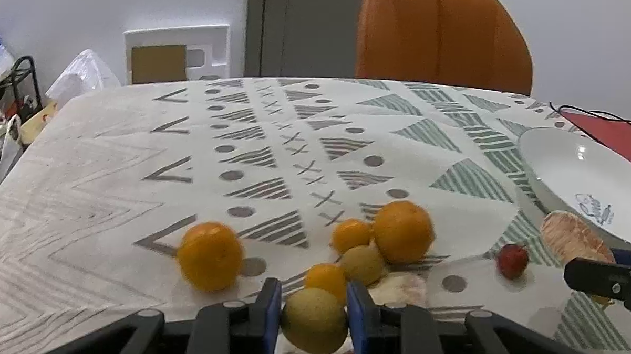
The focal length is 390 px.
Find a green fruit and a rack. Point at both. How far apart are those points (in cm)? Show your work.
Green fruit: at (363, 264), depth ~ 22.9 cm
Rack: at (26, 74), depth ~ 130.7 cm
Gap in the image plane ~ 143.2 cm
Depth gap = 130.7 - 22.9 = 107.8 cm
Total distance = sqrt(gap in the image plane**2 + depth gap**2) = sqrt(143.2**2 + 107.8**2) = 179.2 cm
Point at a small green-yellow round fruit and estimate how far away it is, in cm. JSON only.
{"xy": [314, 321], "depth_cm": 12.8}
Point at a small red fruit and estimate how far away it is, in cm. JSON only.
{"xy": [513, 260], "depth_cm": 24.5}
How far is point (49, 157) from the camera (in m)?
0.313
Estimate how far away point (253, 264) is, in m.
0.242
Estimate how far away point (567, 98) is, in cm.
102.4
